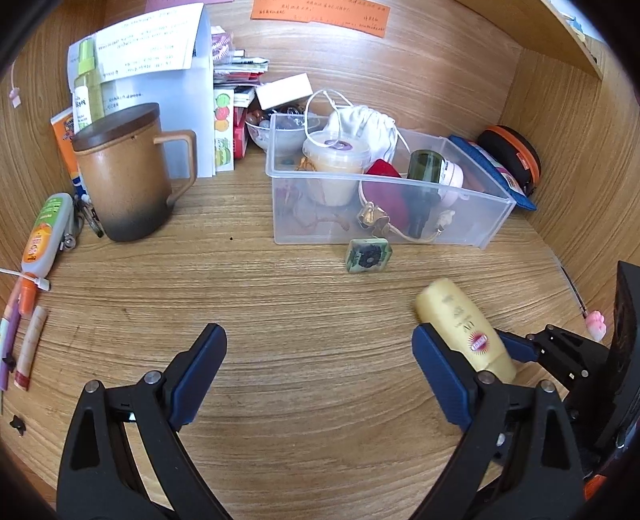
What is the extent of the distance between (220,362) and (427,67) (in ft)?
1.64

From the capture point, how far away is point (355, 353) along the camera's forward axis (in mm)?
157

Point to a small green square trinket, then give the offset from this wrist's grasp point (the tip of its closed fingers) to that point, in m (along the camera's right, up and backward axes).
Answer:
(367,255), offset (0.040, 0.037, -0.069)

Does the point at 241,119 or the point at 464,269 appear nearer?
the point at 464,269

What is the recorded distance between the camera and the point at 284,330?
16.1cm

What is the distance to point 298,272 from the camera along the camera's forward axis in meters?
0.20

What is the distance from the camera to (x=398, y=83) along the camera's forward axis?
332mm

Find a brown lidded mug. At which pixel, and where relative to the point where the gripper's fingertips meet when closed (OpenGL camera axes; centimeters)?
(123, 181), offset (-15.7, 9.7, -1.3)

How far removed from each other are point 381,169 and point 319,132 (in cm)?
7.9

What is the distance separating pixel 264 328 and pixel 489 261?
26.2 cm

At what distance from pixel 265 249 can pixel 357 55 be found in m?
0.34

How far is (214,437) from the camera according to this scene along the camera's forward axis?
0.340 feet

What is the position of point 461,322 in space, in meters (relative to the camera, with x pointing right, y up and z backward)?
(0.105, -0.047, -0.156)

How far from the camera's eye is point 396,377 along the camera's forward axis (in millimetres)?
147

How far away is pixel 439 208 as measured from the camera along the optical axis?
202 mm

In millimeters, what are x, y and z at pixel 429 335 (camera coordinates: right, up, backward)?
(48, -33, -95)

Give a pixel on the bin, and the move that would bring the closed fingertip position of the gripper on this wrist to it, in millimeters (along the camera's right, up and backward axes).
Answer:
[392, 181], offset (55, 93, -43)

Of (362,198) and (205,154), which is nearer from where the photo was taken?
(362,198)

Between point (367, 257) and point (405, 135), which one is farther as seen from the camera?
point (405, 135)

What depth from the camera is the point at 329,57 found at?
0.948ft
